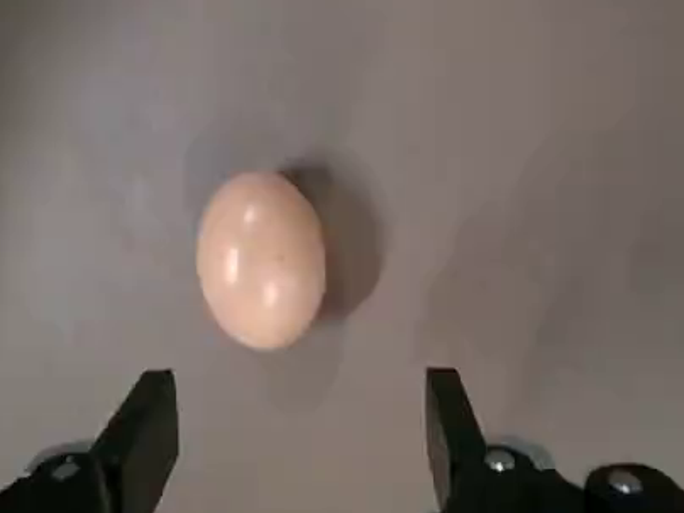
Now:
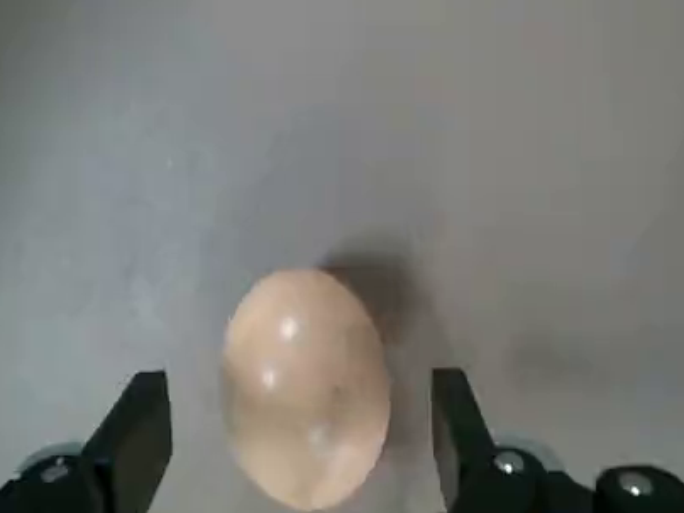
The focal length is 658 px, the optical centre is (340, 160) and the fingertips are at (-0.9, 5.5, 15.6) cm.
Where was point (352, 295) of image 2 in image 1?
[301, 195]
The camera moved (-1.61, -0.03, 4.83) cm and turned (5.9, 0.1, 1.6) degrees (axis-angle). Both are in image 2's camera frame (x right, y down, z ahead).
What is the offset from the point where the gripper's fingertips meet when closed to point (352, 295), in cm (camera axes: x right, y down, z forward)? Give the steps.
Same point in image 1: (301, 195)
Lens distortion: small
Corrected for the turn = (301, 195) rotated by (-5.9, -0.1, -1.6) degrees = (301, 265)
Parallax in x = 301 - 352 = -51 px
Pixels from centre = 301 - 340 = -39 px
Depth = (focal length × move right - pixels from centre × move ahead) / parallax = (658 × (-1.61) - (-39) × 4.83) / (-51) = (-1059.38 - (-188.37)) / (-51) = -871.01 / (-51) = 17.1 cm
Right of the camera = (x - centre x) × depth / focal length = (352 - 340) × 17.1 / 658 = 0.3 cm
Down from the camera = (y - centre y) × depth / focal length = (295 - 160) × 17.1 / 658 = 3.5 cm
Offset = (right, down, depth) - fingertips = (0.3, 3.5, 17.1) - (-0.9, 5.5, 15.6) = (1.2, -2.0, 1.5) cm
Between the fingers? no
